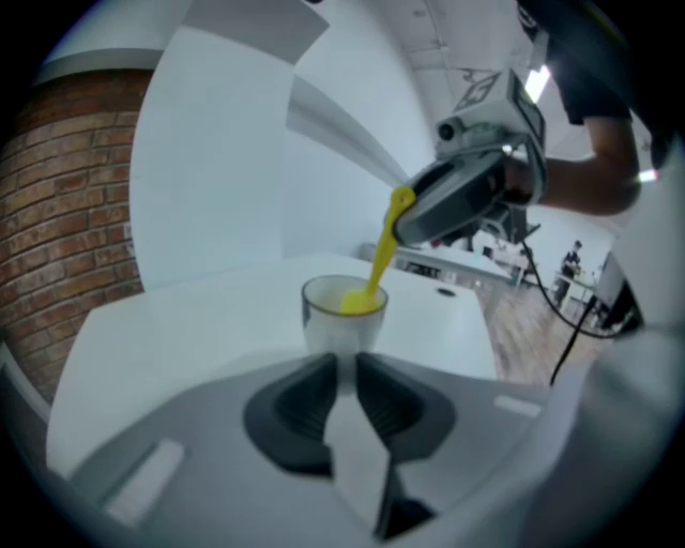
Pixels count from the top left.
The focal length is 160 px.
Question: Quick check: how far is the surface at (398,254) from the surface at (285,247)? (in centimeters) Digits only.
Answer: 75.1

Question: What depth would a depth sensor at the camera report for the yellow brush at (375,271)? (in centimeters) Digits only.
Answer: 13.3

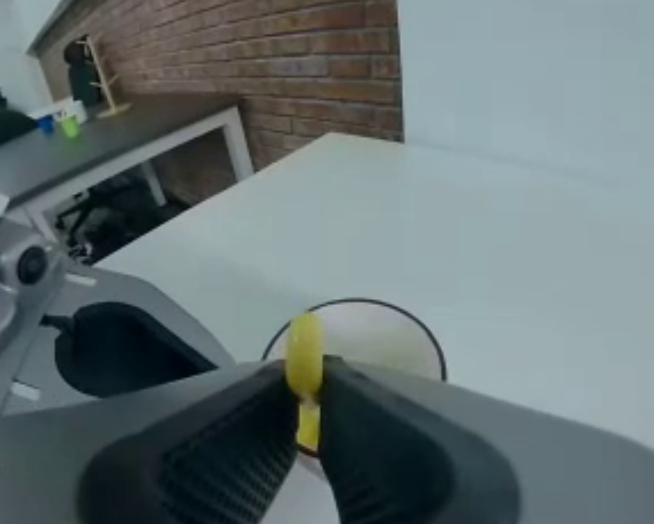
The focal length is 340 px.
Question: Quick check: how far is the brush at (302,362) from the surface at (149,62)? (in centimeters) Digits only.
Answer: 171.4

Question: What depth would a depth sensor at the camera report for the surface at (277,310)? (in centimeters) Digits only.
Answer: 31.4

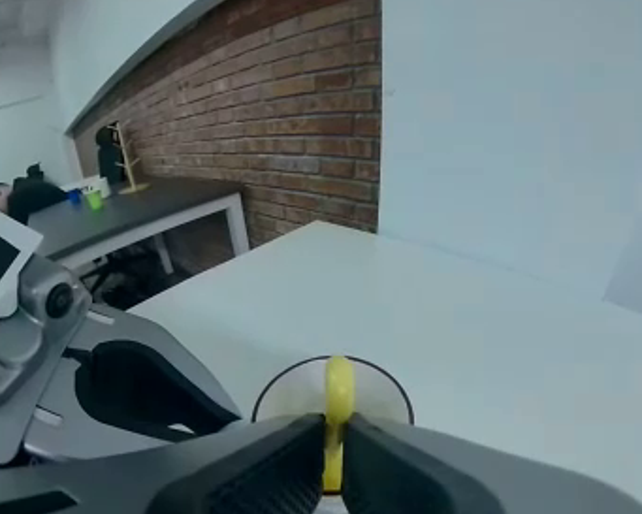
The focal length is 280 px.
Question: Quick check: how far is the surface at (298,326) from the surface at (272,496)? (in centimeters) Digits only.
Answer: 26.7

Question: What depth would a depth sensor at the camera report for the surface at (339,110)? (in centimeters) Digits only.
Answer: 71.9

